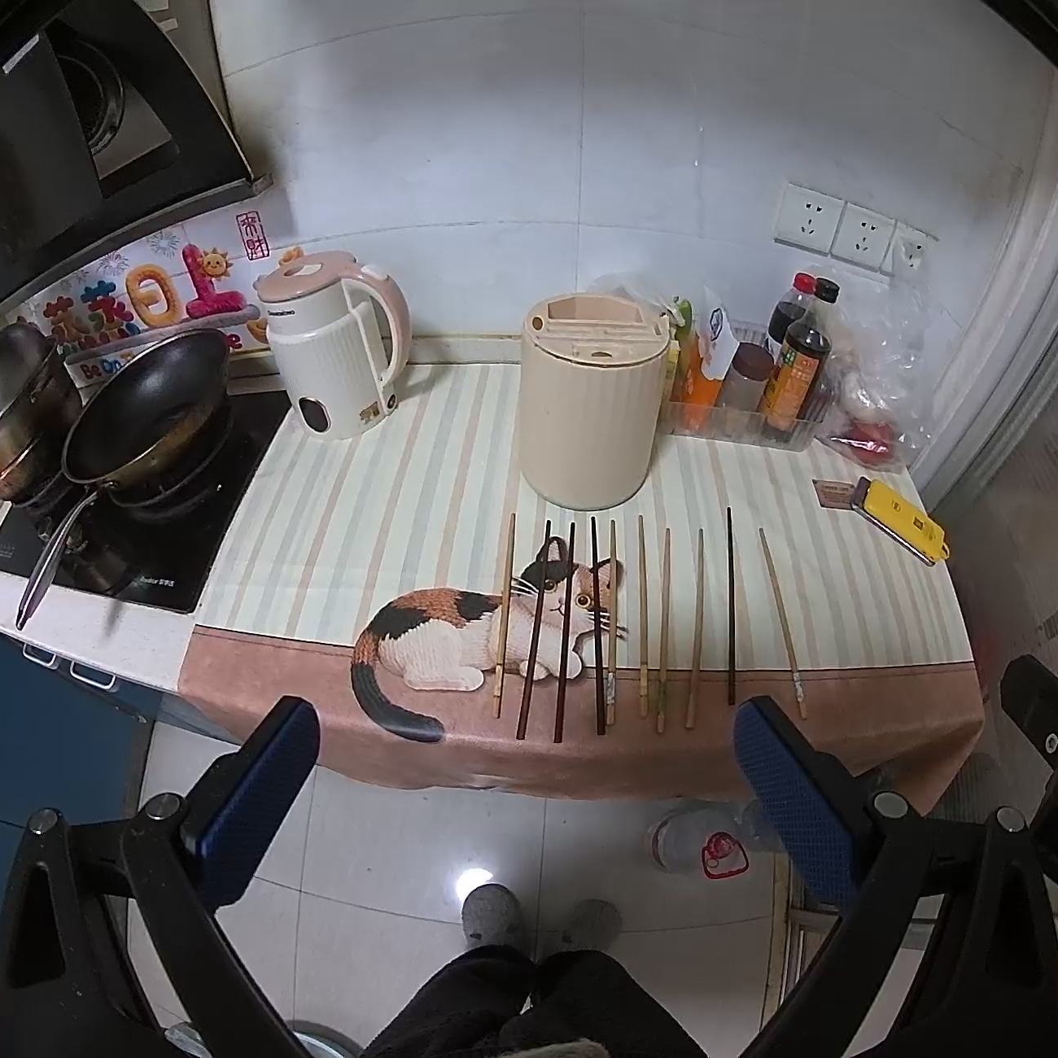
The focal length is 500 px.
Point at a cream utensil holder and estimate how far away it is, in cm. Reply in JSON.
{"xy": [592, 351], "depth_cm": 40.6}
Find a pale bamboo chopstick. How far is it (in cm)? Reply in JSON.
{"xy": [501, 655], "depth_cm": 45.3}
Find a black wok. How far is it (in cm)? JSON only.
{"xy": [139, 424], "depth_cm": 57.4}
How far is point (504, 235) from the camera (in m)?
0.543
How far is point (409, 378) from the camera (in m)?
0.694
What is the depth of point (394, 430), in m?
0.630
